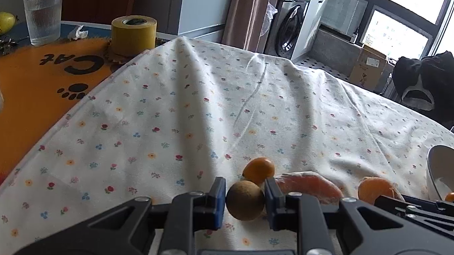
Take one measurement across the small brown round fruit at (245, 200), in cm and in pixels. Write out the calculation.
Physical span ≈ 2.3 cm
Opposite edges: (245, 180), (245, 220)
Span in pixels = 220 − 180 = 40 px
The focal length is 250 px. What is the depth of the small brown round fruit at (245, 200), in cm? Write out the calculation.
Distance from the camera = focal length × physical span / span in pixels = 250 × 2.3 / 40 = 14.4 cm
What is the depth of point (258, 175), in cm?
21.6
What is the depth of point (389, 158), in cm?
31.1
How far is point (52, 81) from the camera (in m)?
0.27
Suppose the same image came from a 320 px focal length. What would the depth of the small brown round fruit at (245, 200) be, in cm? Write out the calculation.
Distance from the camera = focal length × physical span / span in pixels = 320 × 2.3 / 40 = 18.4 cm
